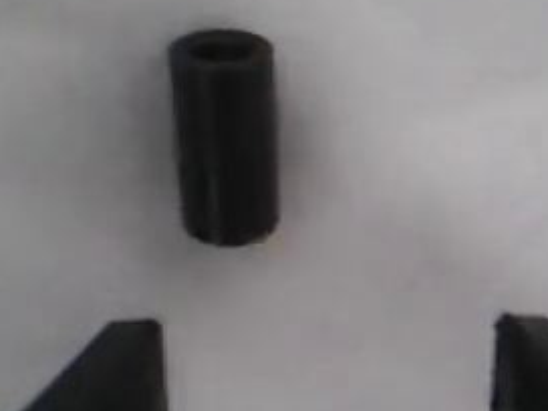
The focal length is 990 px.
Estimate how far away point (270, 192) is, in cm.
18.3
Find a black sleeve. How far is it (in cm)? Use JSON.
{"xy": [226, 135], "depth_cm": 17.1}
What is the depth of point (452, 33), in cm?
19.7
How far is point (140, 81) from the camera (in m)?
0.18
